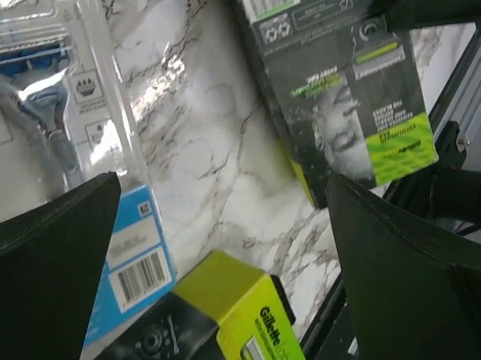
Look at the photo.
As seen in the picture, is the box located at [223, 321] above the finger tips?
no
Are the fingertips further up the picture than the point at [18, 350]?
yes
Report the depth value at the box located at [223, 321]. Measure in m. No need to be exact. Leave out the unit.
0.23
